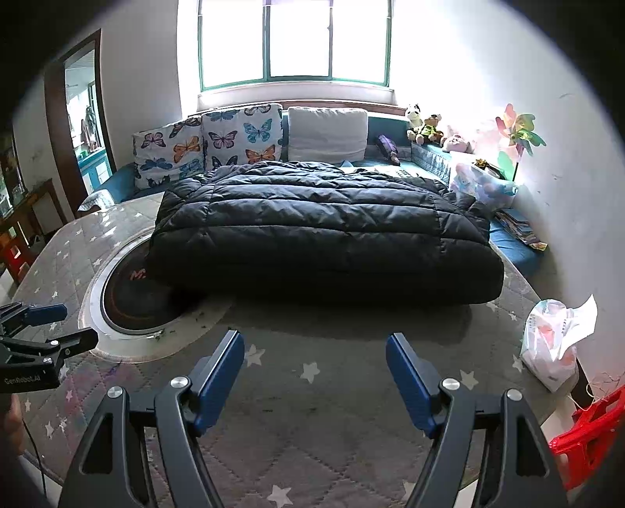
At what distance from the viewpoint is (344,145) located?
1.360 m

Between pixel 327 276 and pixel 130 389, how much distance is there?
0.219 m

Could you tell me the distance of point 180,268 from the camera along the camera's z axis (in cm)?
21.7

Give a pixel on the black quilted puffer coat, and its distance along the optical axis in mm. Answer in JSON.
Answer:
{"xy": [320, 231], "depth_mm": 213}

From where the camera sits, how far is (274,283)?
21.6 cm

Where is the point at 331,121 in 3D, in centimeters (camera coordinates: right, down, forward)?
(10.4, -91.0, 127.7)

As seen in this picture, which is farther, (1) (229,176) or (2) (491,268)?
(1) (229,176)

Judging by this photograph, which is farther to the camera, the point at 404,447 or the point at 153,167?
the point at 153,167

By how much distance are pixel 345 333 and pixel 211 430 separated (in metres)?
0.146

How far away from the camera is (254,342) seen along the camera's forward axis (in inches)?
8.15

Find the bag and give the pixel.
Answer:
(555, 344)

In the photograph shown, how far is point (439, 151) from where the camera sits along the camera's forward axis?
1.202 meters

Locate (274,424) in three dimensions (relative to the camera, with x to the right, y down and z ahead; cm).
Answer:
(-3.0, 11.5, 15.1)

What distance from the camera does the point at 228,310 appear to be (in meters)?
0.235

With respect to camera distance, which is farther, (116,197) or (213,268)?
(116,197)

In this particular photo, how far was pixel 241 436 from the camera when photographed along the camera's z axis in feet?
0.464

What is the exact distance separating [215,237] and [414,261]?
0.185 meters

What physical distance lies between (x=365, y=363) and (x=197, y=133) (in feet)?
5.036

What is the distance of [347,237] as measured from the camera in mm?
210
